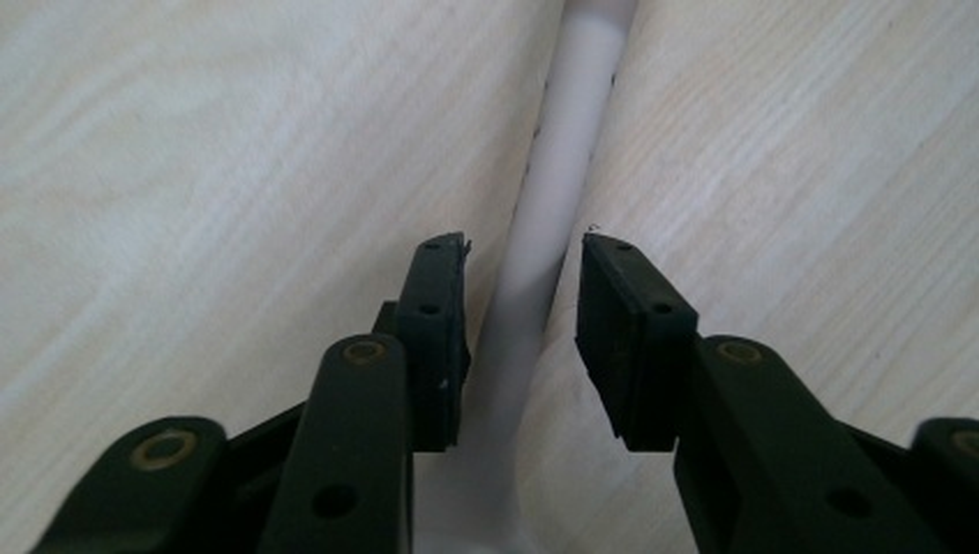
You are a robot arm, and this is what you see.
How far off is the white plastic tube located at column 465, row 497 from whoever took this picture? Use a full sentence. The camera is separated from the white plastic tube located at column 465, row 497 by 11.9 cm.
